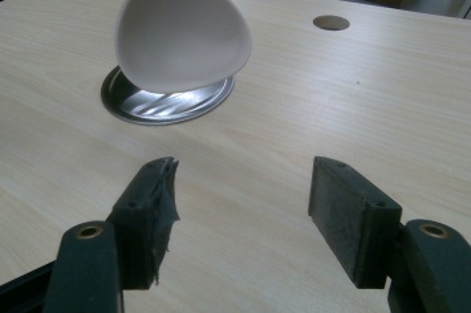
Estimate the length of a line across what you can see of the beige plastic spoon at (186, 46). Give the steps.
True size ~ 8.3 cm
Edges: (116, 46), (250, 46)
Apparent size = 250 - 116 = 134 px
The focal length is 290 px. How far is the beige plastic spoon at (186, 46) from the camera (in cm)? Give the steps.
Depth = focal length * true size / apparent size = 290 * 8.3 / 134 = 18.0 cm
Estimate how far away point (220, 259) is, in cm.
19.6
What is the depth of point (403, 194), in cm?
21.9
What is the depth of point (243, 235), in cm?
20.6
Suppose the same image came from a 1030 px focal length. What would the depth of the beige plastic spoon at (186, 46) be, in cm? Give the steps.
Depth = focal length * true size / apparent size = 1030 * 8.3 / 134 = 63.8 cm
